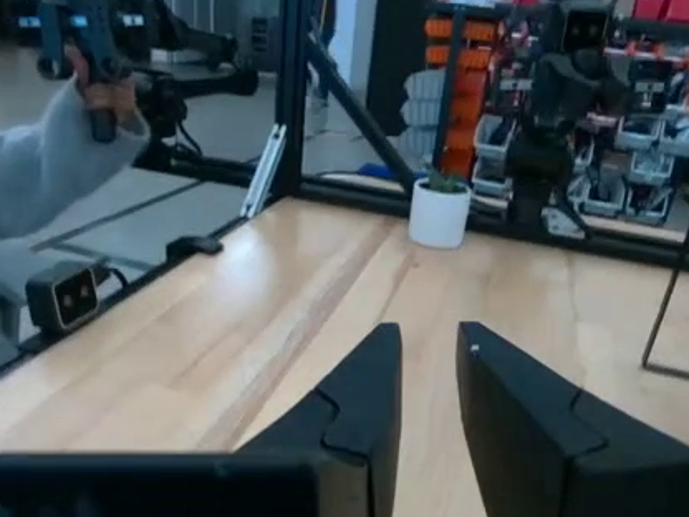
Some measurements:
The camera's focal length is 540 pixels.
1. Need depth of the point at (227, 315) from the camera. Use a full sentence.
The camera sees the point at (227, 315) at a depth of 49.9 centimetres.
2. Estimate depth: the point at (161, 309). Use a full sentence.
The camera is separated from the point at (161, 309) by 50.3 centimetres.
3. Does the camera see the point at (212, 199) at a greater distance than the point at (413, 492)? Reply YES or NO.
YES
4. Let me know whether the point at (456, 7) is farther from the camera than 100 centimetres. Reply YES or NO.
YES
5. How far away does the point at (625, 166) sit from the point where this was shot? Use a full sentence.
From where the picture was taken, the point at (625, 166) is about 207.2 centimetres away.
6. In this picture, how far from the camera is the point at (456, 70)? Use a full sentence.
The estimated depth of the point at (456, 70) from the camera is 244.8 centimetres.
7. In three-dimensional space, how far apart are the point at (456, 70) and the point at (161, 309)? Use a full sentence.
The actual distance between the point at (456, 70) and the point at (161, 309) is close to 225.9 centimetres.
